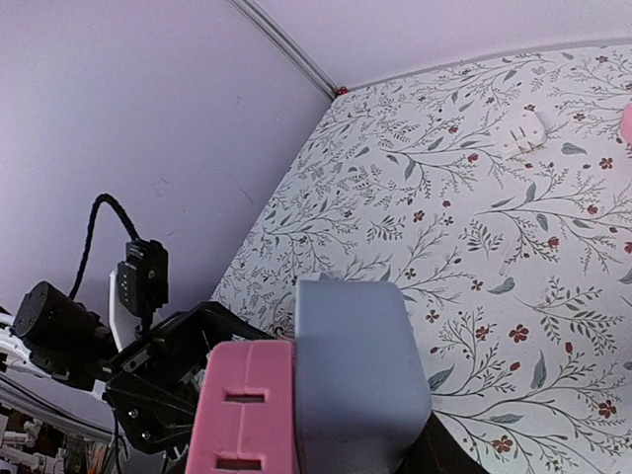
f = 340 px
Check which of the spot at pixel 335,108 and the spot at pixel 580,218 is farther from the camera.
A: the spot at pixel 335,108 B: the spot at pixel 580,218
A: the spot at pixel 335,108
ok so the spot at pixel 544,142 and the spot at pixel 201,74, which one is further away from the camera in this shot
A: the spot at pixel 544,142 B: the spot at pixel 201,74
B: the spot at pixel 201,74
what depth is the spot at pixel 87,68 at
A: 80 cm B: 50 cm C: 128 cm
B: 50 cm
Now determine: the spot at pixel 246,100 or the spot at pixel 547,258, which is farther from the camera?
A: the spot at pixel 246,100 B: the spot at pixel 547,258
A: the spot at pixel 246,100
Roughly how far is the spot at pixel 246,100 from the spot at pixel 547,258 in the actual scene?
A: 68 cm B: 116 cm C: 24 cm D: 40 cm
A: 68 cm
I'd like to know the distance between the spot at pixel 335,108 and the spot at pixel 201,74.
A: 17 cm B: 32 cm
B: 32 cm
